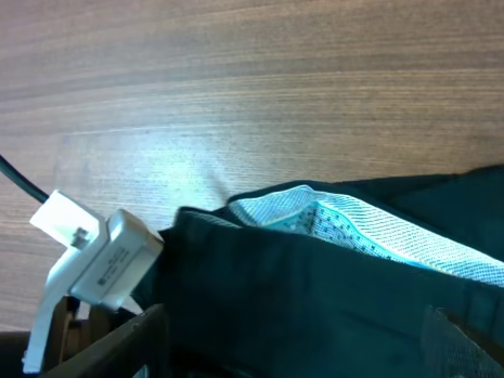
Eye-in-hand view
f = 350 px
The side-to-side move that centers the gripper on the black garment at (294,309) is 8 mm to the left.
The remaining forward travel before the fingers are even with the black garment at (294,309) is 116 mm.
